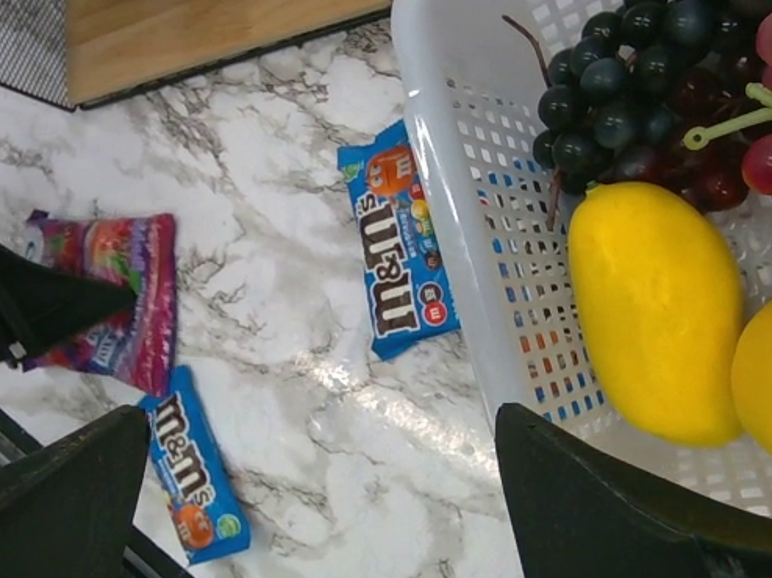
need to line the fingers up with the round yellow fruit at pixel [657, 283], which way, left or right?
The round yellow fruit at pixel [657, 283]? right.

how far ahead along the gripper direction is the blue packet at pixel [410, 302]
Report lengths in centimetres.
Around 15.5cm to go.

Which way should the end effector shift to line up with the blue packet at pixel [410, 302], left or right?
It's right for the blue packet at pixel [410, 302].

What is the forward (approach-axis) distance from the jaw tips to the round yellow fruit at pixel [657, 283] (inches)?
3.5in forward.

